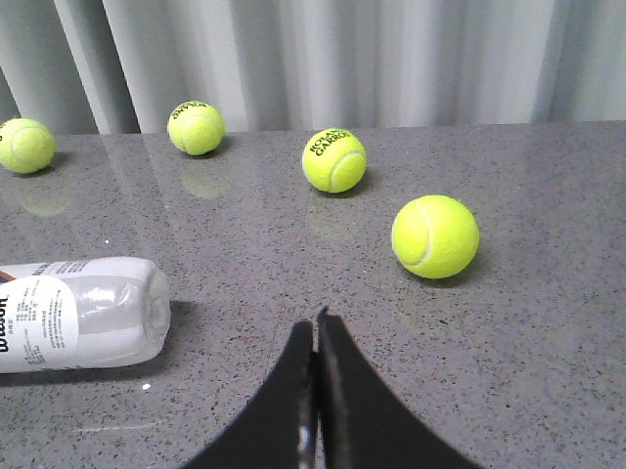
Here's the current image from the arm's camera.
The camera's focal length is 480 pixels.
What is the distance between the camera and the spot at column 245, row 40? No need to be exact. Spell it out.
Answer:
Twenty-four inches
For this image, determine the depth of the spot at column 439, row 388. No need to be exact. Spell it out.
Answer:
Twelve inches
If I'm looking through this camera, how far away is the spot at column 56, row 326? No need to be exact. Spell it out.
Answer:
Twelve inches
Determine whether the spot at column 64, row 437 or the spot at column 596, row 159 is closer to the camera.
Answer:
The spot at column 64, row 437
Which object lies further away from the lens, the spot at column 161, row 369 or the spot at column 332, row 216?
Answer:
The spot at column 332, row 216
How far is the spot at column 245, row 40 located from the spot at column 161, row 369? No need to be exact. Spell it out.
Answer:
Seventeen inches
